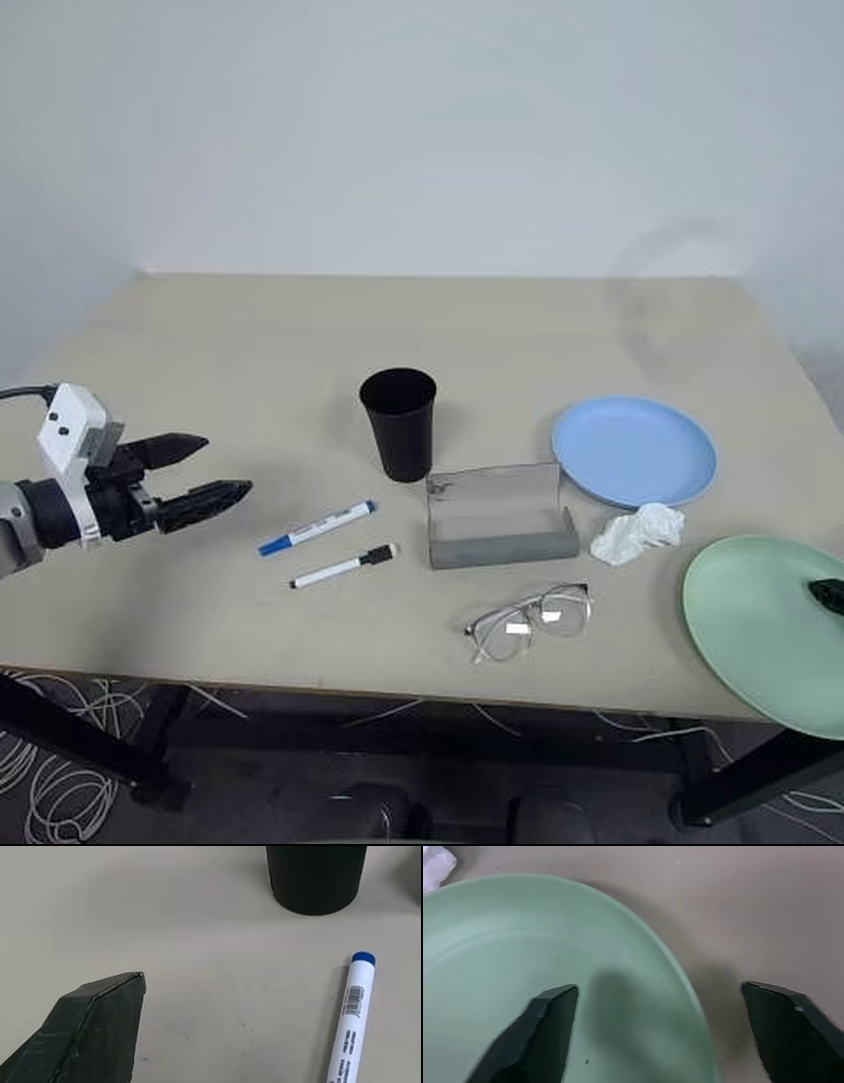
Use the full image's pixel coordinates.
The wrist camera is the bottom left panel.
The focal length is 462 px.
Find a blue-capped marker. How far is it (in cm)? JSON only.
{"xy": [340, 1081], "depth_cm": 17.8}
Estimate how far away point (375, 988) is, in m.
0.23
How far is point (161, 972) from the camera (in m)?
0.24
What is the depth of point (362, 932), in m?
0.26
